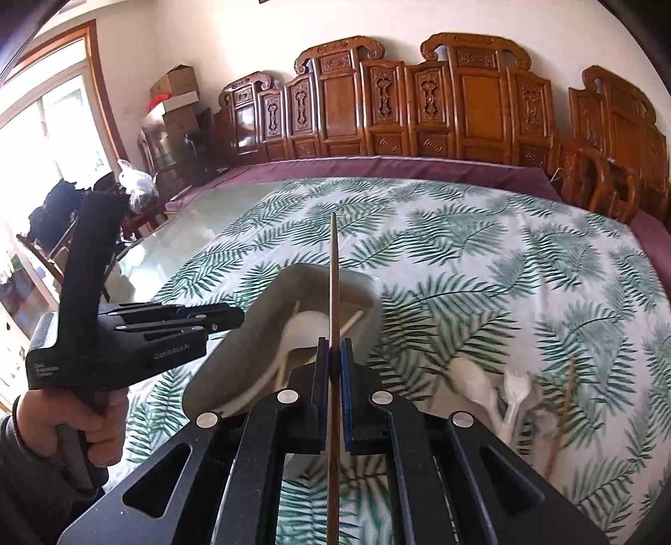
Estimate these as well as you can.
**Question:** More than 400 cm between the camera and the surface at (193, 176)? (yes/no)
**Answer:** No.

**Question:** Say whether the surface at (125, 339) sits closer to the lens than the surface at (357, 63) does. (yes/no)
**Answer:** Yes.

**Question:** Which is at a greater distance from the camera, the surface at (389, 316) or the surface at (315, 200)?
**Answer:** surface at (315, 200)

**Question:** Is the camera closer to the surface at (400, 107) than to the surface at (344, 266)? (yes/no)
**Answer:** No.

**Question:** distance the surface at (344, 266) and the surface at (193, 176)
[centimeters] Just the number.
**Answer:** 167.1

